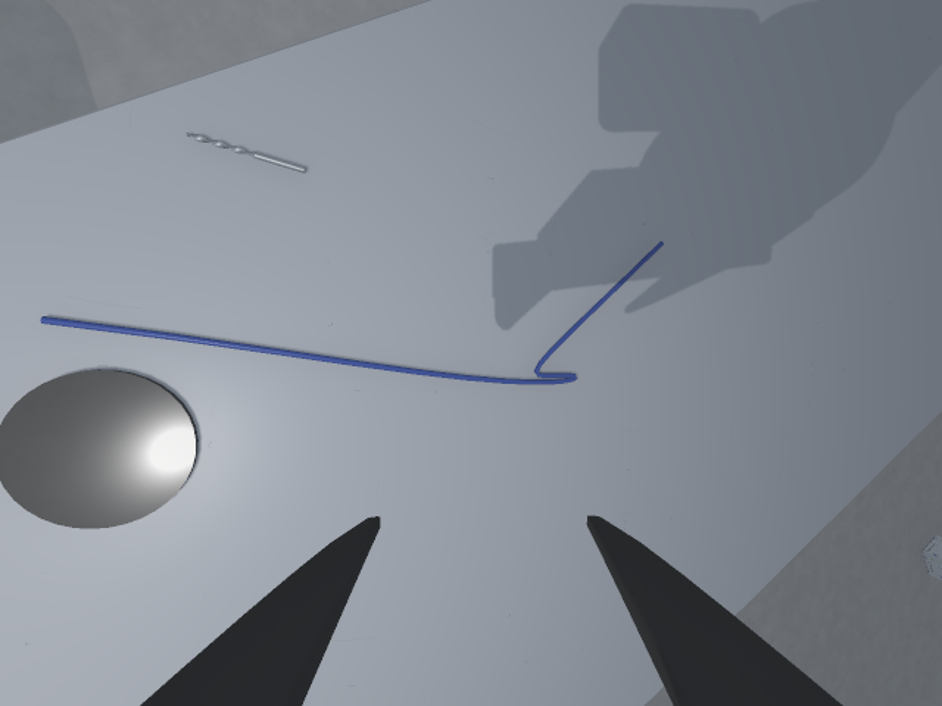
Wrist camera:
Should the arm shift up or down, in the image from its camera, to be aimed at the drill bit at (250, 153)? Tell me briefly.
The gripper should go up.
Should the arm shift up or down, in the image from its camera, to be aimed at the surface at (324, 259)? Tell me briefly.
The gripper should go up.
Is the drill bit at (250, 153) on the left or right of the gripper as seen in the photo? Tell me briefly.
Hmm, left.
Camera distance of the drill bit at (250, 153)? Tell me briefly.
Close to 22.6 centimeters.
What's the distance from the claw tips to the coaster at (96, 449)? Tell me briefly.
The fingertips are 23.2 centimeters from the coaster at (96, 449).
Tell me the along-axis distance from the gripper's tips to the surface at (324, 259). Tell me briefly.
That'd be 13.9 centimeters.
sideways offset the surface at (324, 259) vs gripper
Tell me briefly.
Roughly 10.0 centimeters left.
